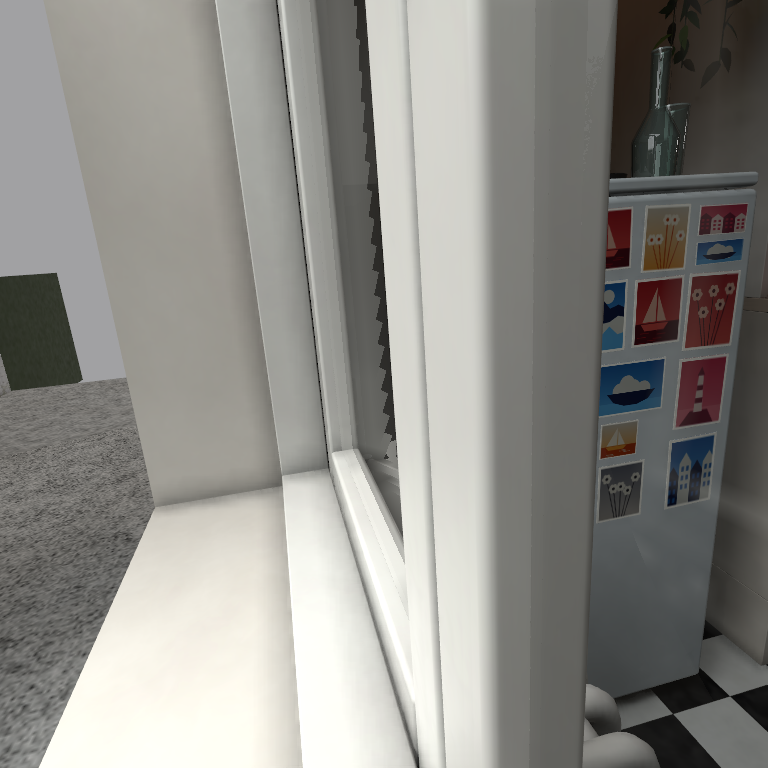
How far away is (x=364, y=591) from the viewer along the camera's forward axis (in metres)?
0.452

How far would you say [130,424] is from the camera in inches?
102.24

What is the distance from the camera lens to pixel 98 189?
628 mm

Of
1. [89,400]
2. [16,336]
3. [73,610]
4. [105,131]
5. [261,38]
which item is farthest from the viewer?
[16,336]

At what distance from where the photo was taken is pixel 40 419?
280.9cm

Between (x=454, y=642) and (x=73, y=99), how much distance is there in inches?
28.81

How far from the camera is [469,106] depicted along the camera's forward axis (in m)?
0.117

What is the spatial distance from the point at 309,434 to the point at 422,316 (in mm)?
539

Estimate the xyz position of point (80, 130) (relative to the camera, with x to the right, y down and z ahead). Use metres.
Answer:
(-0.378, -0.315, 0.608)

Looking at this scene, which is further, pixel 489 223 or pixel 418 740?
pixel 418 740

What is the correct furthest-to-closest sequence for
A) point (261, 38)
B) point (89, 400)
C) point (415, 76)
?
point (89, 400) → point (261, 38) → point (415, 76)

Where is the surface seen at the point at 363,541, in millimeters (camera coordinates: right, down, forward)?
(-19, 148, 460)

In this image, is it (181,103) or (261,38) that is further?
(181,103)

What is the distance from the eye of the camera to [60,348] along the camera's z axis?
5.042 meters

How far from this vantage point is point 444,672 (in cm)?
21.0

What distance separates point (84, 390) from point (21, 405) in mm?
373

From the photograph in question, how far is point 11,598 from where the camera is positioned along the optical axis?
4.143ft

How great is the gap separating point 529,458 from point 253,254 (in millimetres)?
557

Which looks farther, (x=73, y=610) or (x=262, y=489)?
(x=73, y=610)

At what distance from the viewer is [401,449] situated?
23.5cm

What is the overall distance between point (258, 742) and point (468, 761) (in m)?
0.254

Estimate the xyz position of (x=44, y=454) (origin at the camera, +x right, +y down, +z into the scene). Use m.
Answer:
(-1.568, 0.326, 2.257)

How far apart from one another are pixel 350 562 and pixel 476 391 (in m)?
0.406
